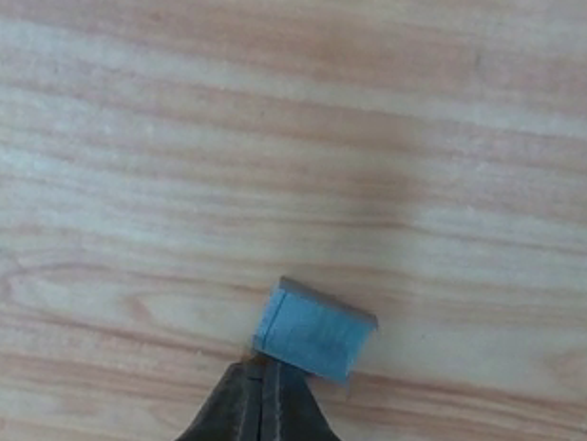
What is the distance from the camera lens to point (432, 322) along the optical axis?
5.73 inches

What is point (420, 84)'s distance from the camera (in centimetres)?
13.5

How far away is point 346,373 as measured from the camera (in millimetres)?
145

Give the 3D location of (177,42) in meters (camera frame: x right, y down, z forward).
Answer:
(-0.019, -0.029, 0.134)

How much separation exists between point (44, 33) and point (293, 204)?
50mm

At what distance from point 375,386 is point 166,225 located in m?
0.048

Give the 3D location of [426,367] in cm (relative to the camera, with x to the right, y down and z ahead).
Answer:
(2.4, 2.7, 14.8)

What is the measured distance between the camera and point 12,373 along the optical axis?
0.493 feet

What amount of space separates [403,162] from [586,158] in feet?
0.098

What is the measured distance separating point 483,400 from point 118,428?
6.9 centimetres

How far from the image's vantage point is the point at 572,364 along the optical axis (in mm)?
147

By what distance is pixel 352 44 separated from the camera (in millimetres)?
134

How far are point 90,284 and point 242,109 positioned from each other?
4.2 centimetres

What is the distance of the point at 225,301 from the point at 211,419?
35mm

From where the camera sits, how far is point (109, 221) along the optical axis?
14.2cm

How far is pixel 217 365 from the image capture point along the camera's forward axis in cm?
14.9

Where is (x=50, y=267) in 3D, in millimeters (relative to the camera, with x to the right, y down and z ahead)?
(-44, 8, 145)

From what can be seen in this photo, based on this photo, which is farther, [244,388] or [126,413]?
[126,413]

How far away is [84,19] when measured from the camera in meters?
0.134
